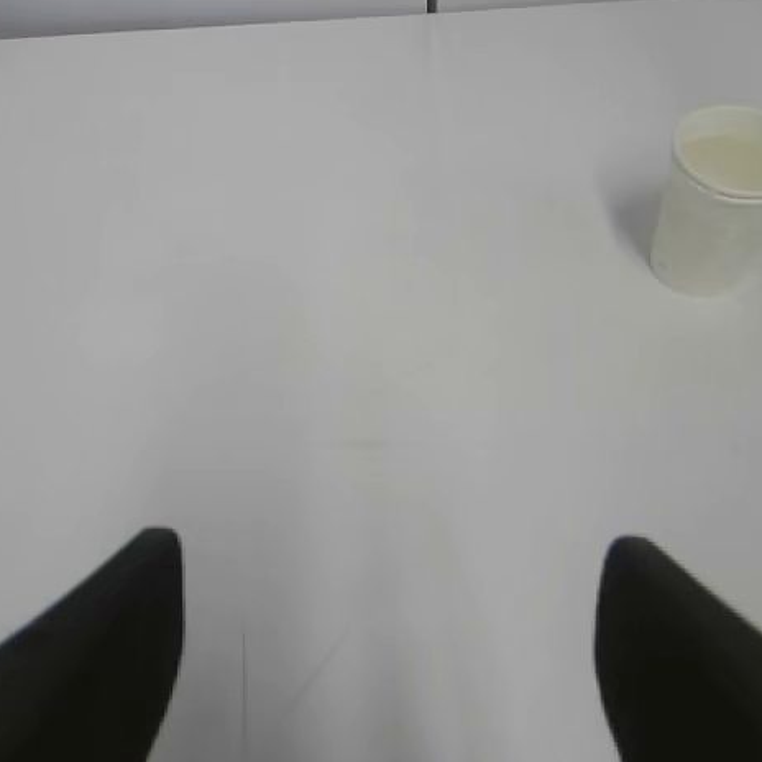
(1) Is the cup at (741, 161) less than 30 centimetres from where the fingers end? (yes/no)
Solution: No.
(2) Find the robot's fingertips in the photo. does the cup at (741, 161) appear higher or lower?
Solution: Higher.
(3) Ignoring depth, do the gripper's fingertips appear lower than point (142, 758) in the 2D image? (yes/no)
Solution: No.
